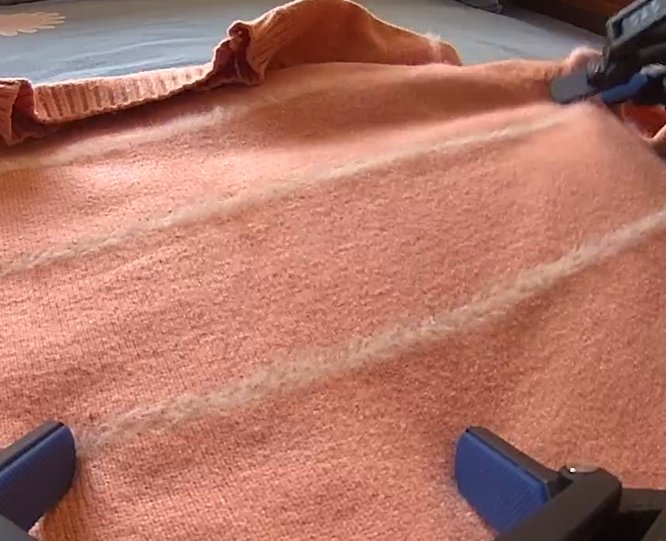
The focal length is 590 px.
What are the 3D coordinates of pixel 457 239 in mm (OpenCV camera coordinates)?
(52, -13, 239)

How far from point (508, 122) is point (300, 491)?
0.860 ft

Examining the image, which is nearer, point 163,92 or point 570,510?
point 570,510

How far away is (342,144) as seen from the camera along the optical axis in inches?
11.82

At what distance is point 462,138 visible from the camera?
0.31 m

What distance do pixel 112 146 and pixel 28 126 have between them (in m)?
0.05

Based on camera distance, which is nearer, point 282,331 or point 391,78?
point 282,331

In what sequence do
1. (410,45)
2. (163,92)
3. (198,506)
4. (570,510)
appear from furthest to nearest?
(410,45)
(163,92)
(198,506)
(570,510)

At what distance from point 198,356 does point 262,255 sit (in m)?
0.06

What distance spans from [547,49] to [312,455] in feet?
2.25

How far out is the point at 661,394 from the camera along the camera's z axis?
18.0cm

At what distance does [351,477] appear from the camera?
0.463 ft

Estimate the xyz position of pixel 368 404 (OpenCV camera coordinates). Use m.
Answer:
(0.010, 0.038, 0.162)

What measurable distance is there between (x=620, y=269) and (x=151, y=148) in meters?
0.23

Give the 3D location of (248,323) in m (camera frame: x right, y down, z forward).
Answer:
(-0.027, 0.017, 0.186)

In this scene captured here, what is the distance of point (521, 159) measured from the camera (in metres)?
0.29

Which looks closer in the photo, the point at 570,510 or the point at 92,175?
the point at 570,510

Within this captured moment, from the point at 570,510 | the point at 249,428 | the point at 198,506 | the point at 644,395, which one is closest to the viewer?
the point at 570,510

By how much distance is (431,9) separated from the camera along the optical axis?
2.627ft

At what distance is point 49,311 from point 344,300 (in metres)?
0.10

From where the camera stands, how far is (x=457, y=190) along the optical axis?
0.27m

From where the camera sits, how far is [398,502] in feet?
0.45

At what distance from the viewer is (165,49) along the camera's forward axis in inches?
18.44
